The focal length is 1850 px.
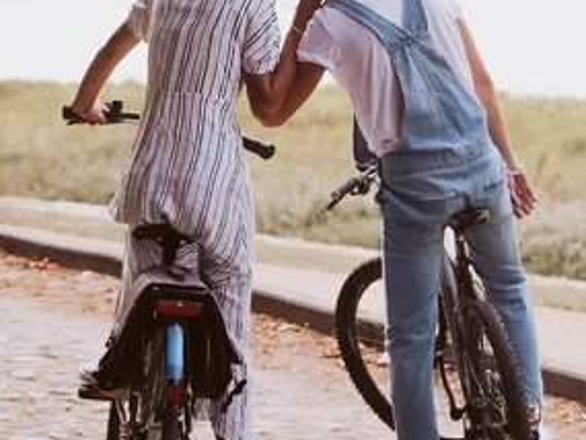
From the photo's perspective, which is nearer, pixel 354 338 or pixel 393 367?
pixel 393 367

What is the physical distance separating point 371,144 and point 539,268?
9.92 meters

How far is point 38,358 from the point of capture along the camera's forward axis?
8.53 meters

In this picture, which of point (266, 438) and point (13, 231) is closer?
point (266, 438)

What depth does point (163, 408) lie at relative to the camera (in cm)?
521

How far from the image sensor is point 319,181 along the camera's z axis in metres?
19.5

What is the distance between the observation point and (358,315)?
23.3 feet

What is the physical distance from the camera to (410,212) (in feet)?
17.5

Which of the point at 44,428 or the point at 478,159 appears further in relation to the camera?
the point at 44,428

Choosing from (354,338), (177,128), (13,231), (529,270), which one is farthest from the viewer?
(529,270)

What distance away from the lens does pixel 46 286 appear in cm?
1060

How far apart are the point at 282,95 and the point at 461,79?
519 millimetres

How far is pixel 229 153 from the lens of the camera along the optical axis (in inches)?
209

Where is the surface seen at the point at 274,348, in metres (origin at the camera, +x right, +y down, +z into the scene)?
(-0.09, 0.62, 8.99)

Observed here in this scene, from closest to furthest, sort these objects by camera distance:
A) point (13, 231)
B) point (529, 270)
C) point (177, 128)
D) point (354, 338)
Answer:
point (177, 128), point (354, 338), point (13, 231), point (529, 270)

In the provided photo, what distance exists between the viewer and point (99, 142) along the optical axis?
78.6 feet

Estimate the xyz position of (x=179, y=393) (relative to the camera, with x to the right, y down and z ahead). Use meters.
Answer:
(-0.31, 0.48, 5.14)

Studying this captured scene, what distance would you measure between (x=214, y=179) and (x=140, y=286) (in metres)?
0.37

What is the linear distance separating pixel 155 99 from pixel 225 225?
0.42 metres

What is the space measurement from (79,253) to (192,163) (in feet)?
19.5

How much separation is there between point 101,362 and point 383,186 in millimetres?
976

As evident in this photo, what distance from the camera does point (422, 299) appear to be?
548cm

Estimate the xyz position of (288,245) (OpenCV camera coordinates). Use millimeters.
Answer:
(-31, 195, 14045)
